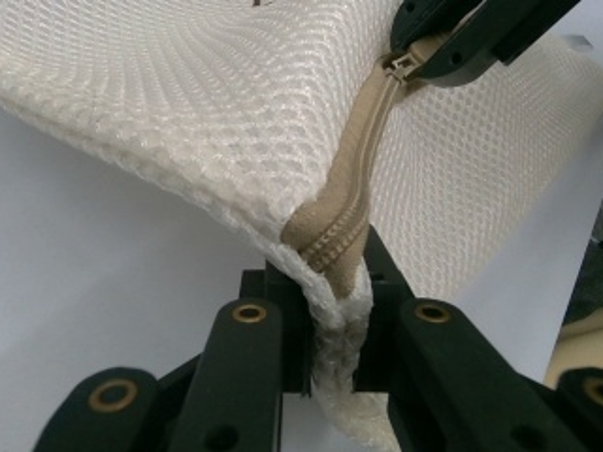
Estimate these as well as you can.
<question>Give the depth of the point at (x=530, y=144) relative to the camera. Answer in a sentence.</question>
<answer>From the lens, the point at (x=530, y=144) is about 20.1 centimetres away.</answer>
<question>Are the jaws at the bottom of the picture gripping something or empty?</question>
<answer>Gripping white mesh fabric</answer>
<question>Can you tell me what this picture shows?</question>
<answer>Black gripper jaws hold a corner of a white mesh fabric item with a beige zipper, while another black gripper is at the zipper's pull end, above a plain pale surface.</answer>
<question>What's the camera depth reading for the zipper seen at (x=351, y=204)? Answer in a sentence.</question>
<answer>Along the camera's viewing axis, the zipper seen at (x=351, y=204) is 8.1 centimetres out.</answer>
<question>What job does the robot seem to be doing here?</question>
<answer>It seems to be working a zipper on a white mesh item.</answer>
